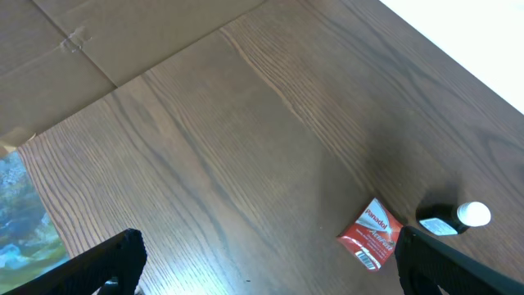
The red packet near [370, 238] width? Reply in plain English.

Something like 0.082 m.

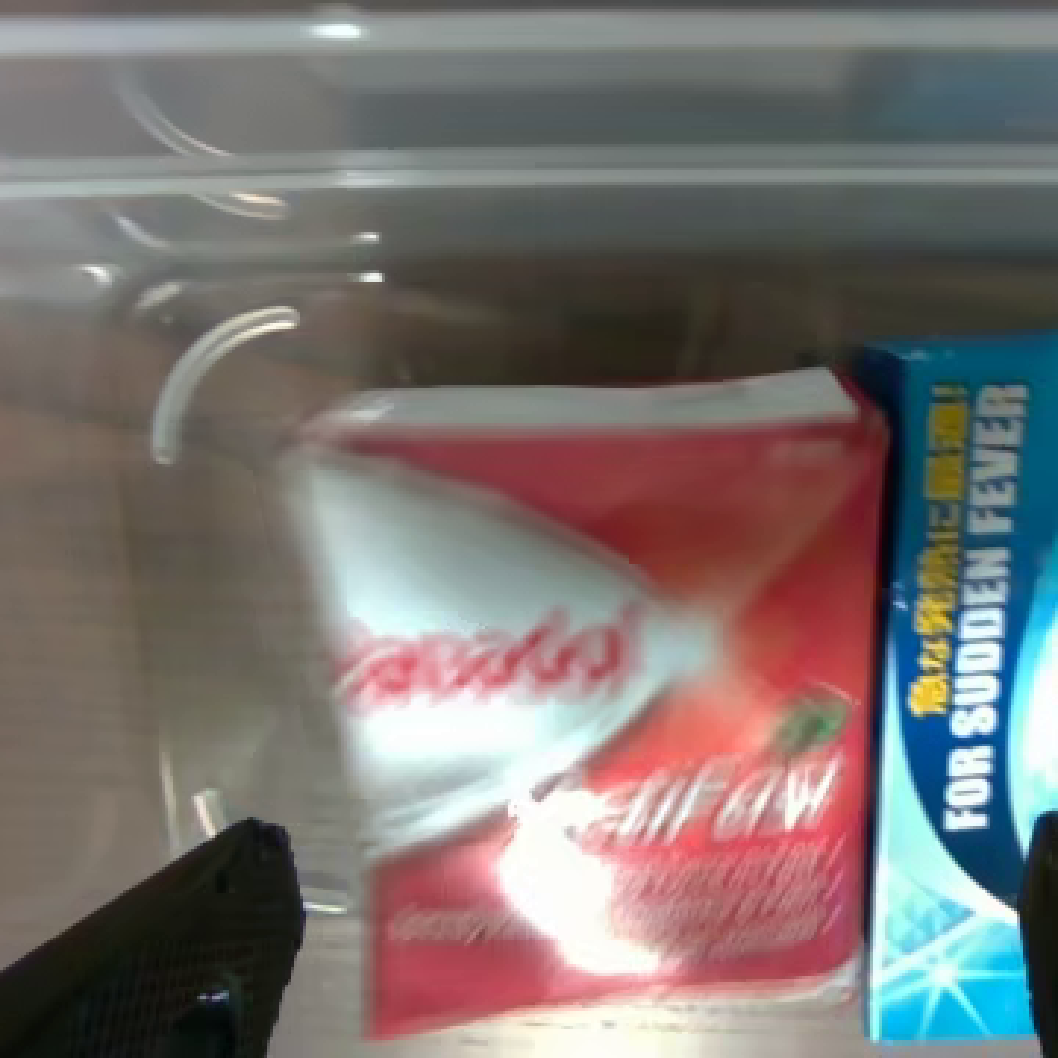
The packet near [592, 548] width? Reply in plain English.

Something like 0.067 m.

